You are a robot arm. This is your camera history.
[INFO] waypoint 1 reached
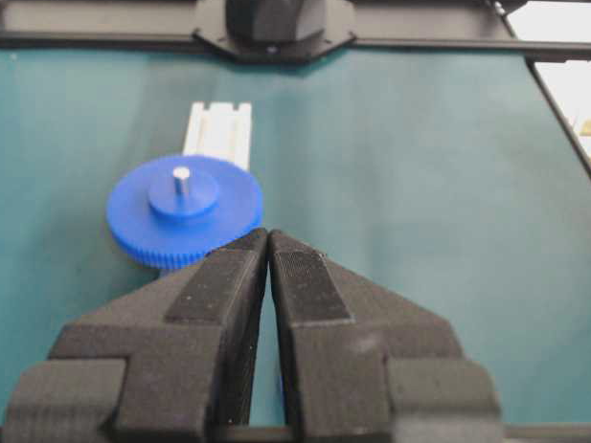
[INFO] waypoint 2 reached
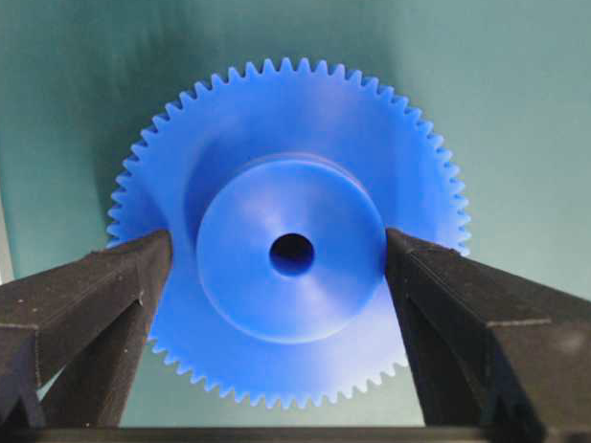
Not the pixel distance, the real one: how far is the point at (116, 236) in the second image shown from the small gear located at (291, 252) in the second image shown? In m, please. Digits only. 0.046
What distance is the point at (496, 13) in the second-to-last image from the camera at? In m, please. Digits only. 0.811
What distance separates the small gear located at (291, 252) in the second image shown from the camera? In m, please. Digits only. 0.161
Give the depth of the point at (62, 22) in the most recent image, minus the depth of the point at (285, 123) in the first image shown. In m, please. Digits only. -0.441
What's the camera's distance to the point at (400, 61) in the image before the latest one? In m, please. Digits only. 0.731
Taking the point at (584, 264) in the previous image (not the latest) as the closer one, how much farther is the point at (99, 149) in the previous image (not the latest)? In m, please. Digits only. 0.093
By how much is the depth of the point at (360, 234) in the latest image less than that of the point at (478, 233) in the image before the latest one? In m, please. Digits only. 0.350
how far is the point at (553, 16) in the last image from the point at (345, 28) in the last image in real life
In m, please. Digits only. 0.061
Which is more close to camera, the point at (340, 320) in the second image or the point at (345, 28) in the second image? point at (340, 320) in the second image
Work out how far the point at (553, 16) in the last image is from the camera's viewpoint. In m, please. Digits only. 0.178
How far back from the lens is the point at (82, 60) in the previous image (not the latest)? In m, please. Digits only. 0.705
